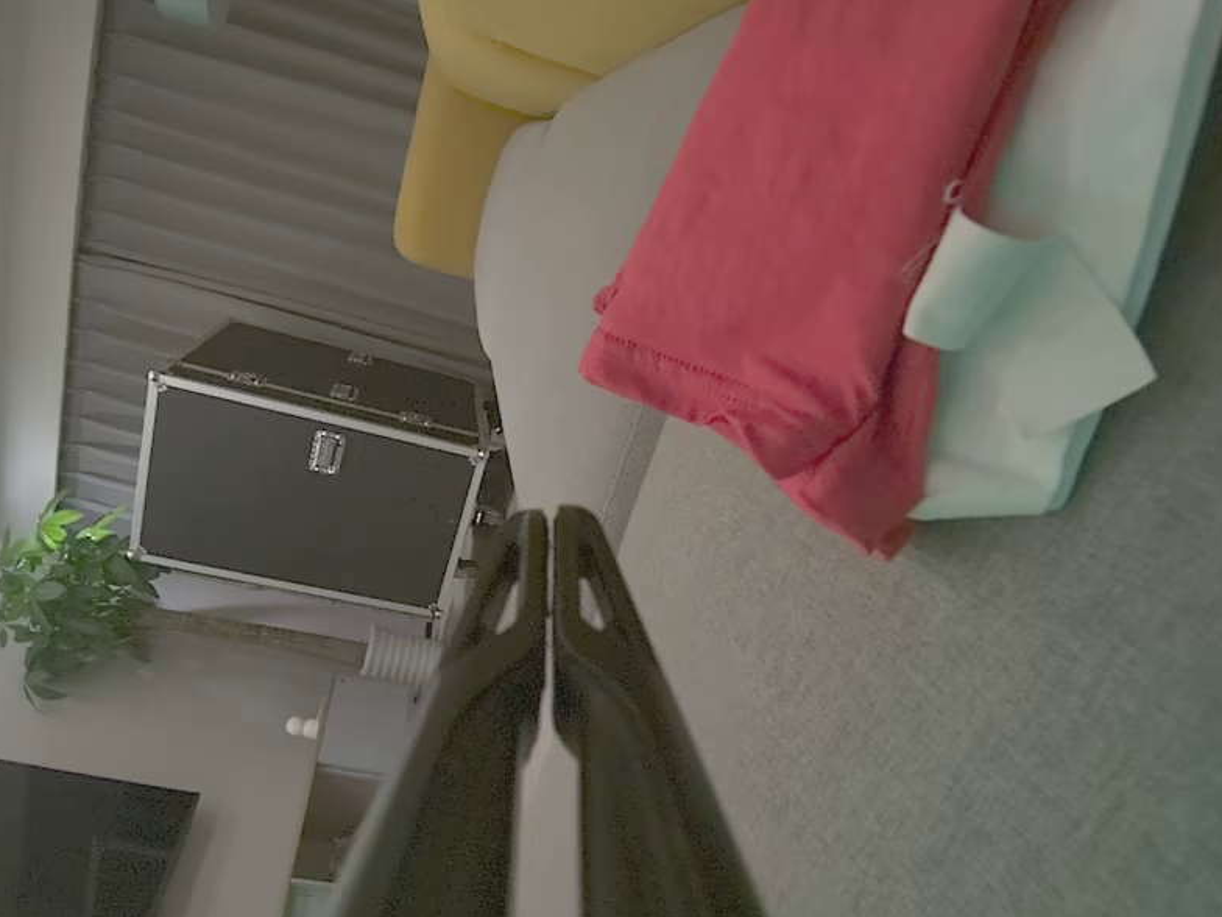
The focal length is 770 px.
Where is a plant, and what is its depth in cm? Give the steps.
Position in the image: (67, 591)
Edge pixels: (32, 532), (99, 659)
Apparent span = sqrt((99 - 32)**2 + (659 - 532)**2) = 144 px
True span ~ 62.5 cm
Depth = focal length * true span / apparent span = 770 * 62.5 / 144 = 334.2 cm
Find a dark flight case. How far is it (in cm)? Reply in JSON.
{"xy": [314, 463], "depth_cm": 272.0}
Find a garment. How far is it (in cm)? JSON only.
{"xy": [870, 147], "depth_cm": 17.6}
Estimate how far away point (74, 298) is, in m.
3.491
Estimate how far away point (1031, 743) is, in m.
0.152
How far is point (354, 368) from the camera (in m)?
3.212
